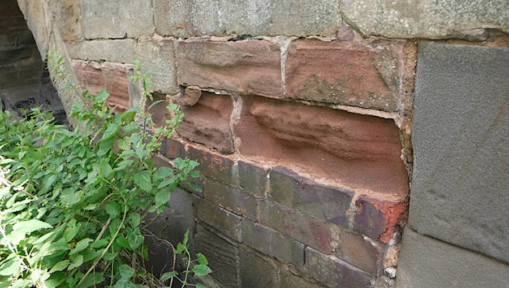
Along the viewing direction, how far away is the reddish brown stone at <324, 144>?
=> 109.1cm
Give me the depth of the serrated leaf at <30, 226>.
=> 101.7cm
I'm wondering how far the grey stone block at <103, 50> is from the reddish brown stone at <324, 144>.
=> 95.5cm
